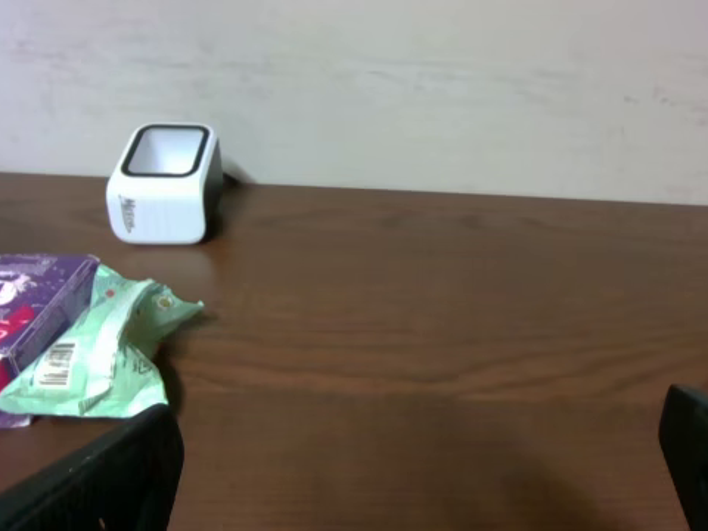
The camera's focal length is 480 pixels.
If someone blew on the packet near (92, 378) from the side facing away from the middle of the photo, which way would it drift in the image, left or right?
Right.
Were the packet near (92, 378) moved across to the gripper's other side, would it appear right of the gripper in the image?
Yes.
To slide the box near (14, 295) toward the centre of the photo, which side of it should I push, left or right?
Left.
